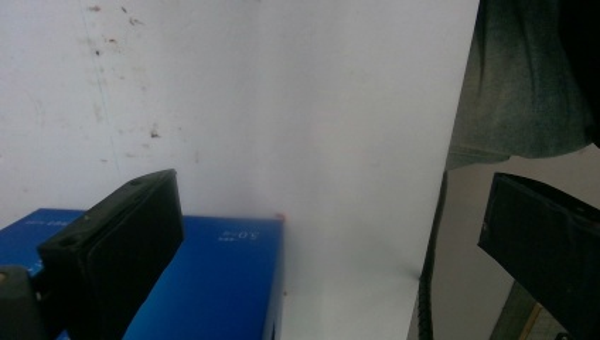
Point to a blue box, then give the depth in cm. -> <214, 284>, 21.9 cm
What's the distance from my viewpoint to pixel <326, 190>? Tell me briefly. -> Along the camera's viewing axis, pixel <326, 190> is 28.4 cm out.
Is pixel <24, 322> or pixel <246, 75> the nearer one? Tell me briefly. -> Looking at pixel <24, 322> and pixel <246, 75>, the camera sits closer to pixel <24, 322>.
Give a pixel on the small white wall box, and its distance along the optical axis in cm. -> I can't spot any small white wall box.
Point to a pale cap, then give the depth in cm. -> No pale cap in view, so I can't say.
